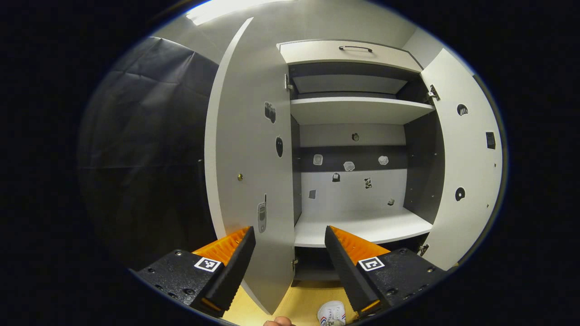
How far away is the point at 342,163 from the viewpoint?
22.18 inches

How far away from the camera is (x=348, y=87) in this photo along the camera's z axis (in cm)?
51.4

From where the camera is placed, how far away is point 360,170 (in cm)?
55.2

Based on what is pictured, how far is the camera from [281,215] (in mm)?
287

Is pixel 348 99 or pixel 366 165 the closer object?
pixel 348 99

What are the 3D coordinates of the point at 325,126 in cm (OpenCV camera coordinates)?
(14.8, -17.8, 56.6)

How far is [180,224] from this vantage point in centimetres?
49.0

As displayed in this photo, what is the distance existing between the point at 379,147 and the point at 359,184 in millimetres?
199

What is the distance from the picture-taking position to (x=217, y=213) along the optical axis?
0.369 feet

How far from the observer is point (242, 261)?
0.297 ft

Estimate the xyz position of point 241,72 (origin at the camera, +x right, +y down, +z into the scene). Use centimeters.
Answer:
(-5.9, -12.7, 13.5)

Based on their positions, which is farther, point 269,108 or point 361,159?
point 361,159

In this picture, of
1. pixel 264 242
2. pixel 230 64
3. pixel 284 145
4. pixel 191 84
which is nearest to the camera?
pixel 230 64

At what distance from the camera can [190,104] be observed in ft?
1.889

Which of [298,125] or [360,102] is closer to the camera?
[360,102]

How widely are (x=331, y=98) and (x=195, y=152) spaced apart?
685 mm

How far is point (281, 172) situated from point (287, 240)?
205 millimetres

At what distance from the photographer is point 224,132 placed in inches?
4.78

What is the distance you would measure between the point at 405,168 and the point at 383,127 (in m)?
0.233

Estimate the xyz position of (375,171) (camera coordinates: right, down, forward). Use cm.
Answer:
(36.4, 3.2, 53.9)

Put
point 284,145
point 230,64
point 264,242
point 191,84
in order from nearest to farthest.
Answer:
1. point 230,64
2. point 264,242
3. point 284,145
4. point 191,84

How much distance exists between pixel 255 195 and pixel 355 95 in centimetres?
65.5

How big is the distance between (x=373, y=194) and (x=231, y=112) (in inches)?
24.67
